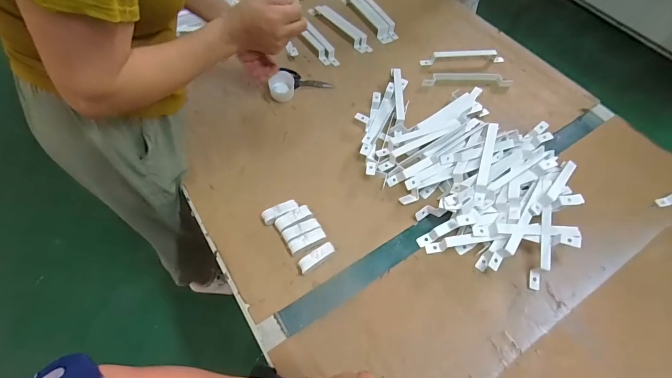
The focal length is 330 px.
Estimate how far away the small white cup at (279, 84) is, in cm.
86.6
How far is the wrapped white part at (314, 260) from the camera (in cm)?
64.7
